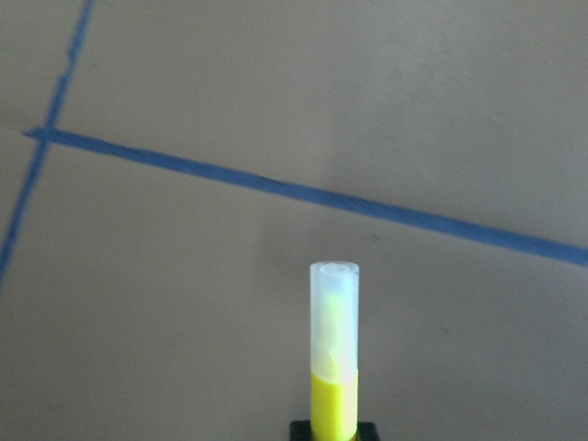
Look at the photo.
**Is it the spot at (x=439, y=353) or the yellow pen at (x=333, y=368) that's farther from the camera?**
The spot at (x=439, y=353)

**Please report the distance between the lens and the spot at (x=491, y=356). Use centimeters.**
~24.6 cm

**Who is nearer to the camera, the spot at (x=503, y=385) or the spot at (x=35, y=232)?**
The spot at (x=503, y=385)

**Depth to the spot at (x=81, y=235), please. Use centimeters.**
~29.2 cm

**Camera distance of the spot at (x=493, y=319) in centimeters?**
~24.9 cm

